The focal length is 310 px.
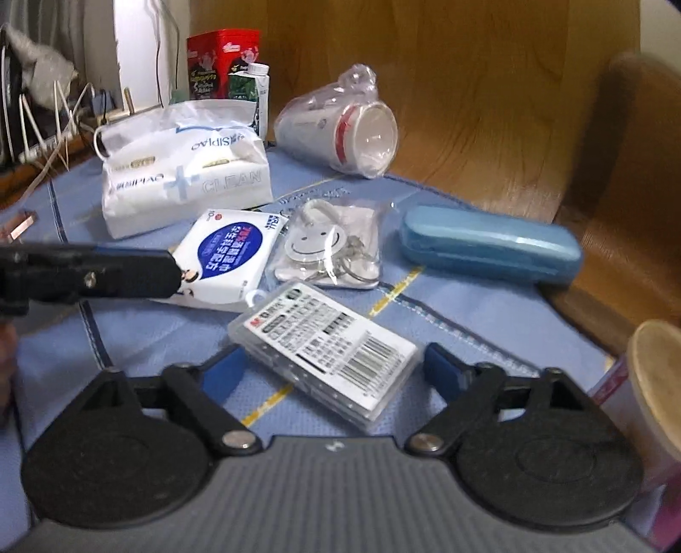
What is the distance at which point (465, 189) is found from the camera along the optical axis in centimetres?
32.6

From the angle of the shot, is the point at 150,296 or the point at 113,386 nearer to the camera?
the point at 113,386

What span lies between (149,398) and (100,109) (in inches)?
31.78

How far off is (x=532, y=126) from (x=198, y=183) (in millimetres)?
344

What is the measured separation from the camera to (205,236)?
21.5cm

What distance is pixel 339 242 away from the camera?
0.684ft

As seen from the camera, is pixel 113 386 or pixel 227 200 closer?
pixel 113 386

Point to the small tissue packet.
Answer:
(225, 255)

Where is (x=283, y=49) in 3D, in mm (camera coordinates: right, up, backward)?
(-78, 359, -413)

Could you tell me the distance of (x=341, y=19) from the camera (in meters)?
0.331

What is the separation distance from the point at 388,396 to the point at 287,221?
159mm

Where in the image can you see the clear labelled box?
[327,345]

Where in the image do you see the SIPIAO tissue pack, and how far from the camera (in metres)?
[183,169], 0.238 metres

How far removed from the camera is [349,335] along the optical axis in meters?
0.152

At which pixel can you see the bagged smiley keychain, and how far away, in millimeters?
(327, 246), 207 millimeters

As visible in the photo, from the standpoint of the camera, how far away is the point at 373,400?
0.126 meters

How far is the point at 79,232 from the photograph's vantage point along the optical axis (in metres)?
0.250

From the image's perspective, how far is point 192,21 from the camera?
1.478 ft

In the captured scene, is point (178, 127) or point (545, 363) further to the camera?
point (178, 127)

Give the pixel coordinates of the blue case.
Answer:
[489,246]

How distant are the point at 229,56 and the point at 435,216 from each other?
36.4 cm

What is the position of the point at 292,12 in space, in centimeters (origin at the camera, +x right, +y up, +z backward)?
(-6.0, 39.6, -36.0)
